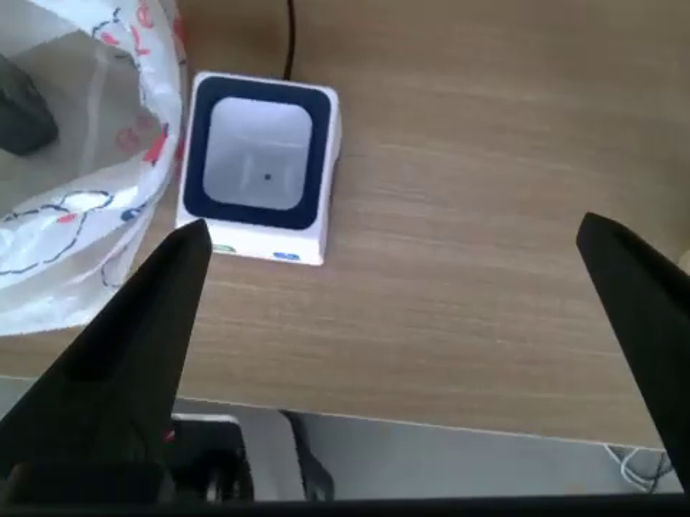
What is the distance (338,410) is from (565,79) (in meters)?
0.32

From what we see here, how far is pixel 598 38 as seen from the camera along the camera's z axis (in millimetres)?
386

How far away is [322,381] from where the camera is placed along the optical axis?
329mm

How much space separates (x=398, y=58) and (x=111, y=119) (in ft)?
0.73

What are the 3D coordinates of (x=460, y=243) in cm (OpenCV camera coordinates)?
(8.7, -1.1, 35.1)

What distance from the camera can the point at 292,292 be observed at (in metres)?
0.34

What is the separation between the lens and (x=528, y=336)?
345mm

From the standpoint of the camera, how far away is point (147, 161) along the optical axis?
0.28 m

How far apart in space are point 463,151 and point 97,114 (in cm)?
27.5

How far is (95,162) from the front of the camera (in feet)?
1.11

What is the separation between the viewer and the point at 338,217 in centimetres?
34.8

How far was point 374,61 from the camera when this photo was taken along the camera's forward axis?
37.0 cm

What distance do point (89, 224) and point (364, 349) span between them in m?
0.20

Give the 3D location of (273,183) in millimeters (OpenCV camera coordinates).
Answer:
(-44, -46, 289)

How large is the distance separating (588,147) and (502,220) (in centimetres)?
9.8

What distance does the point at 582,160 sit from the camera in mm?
369

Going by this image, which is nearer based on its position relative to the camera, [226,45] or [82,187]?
[82,187]

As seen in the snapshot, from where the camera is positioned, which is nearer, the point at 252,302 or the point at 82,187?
the point at 82,187

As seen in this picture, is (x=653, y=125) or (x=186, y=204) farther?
(x=653, y=125)

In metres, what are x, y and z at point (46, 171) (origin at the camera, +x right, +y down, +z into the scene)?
(-0.214, -0.062, 0.337)

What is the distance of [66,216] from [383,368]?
22.2cm
